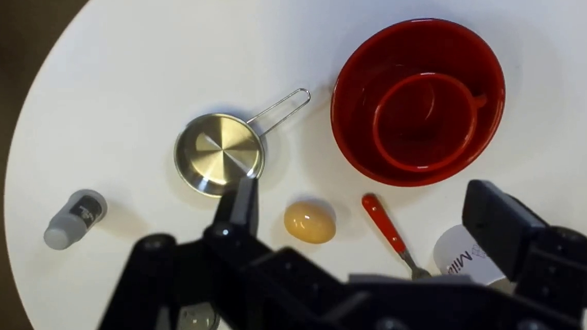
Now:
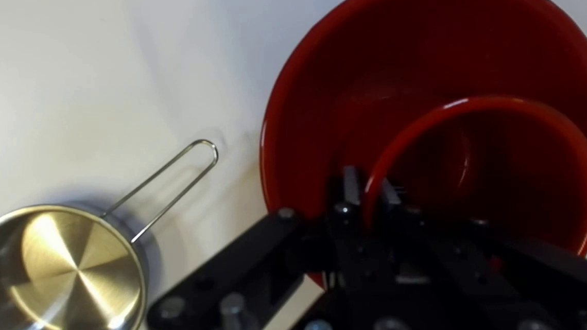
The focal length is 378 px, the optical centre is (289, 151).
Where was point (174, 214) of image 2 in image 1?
[278, 127]
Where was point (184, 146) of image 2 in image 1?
[292, 91]
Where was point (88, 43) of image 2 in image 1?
[243, 29]
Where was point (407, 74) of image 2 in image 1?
[415, 63]
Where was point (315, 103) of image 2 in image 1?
[363, 75]
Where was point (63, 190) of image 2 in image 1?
[220, 108]
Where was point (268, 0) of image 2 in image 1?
[344, 13]
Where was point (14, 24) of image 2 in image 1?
[205, 15]
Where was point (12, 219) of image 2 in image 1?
[200, 121]
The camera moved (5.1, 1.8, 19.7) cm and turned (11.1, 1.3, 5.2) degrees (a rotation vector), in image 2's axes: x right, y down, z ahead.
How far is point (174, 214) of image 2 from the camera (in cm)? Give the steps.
In image 1: (278, 127)
Lens distortion: small
Corrected for the turn = (278, 127) rotated by (-11.1, -1.3, -5.2) degrees = (270, 202)
Shift in x = 270 - 174 = 96 px
Pixels from centre = 270 - 289 = -19 px
Depth = (focal length * move right - pixels from centre * move ahead) / shift = (378 * 5.1 - (-19) * 19.7) / 96 = (1927.8 - (-374.3)) / 96 = 2302.1 / 96 = 24.0 cm
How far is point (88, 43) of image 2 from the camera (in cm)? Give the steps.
In image 1: (243, 29)
Lens distortion: small
Corrected for the turn = (243, 29) rotated by (-11.1, -1.3, -5.2) degrees = (229, 110)
Shift in x = 229 - 88 = 141 px
Pixels from centre = 229 - 289 = -60 px
Depth = (focal length * move right - pixels from centre * move ahead) / shift = (378 * 5.1 - (-60) * 19.7) / 141 = (1927.8 - (-1182)) / 141 = 3109.8 / 141 = 22.1 cm
